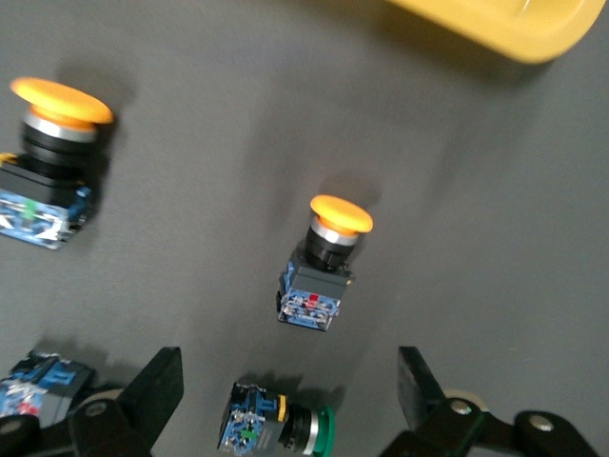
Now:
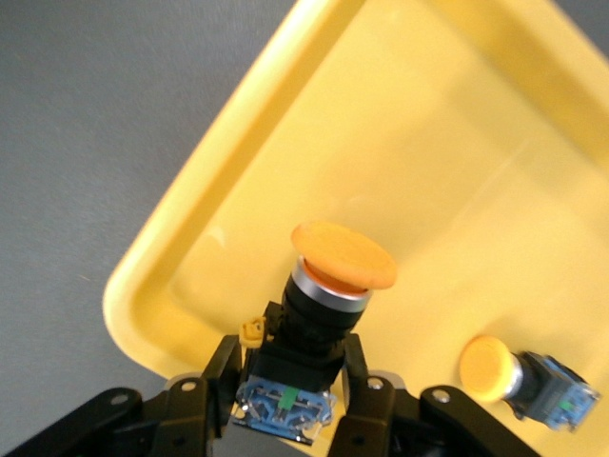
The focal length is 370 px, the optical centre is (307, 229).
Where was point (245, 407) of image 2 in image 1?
moved
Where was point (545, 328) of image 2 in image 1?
out of view
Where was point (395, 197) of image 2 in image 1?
out of view
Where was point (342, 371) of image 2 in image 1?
on the gripper
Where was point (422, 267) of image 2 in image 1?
out of view
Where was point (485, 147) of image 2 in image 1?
out of view
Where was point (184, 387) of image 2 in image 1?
on the gripper
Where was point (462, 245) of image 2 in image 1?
out of view
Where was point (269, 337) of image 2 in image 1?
moved
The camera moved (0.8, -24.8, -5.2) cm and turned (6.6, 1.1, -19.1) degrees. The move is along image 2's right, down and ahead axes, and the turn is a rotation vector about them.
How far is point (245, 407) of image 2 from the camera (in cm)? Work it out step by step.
In image 1: it moved, so can't triangulate
Depth ≈ 13.6 cm
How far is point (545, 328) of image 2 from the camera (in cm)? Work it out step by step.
In image 1: out of view, so can't triangulate
Depth ≈ 24.8 cm
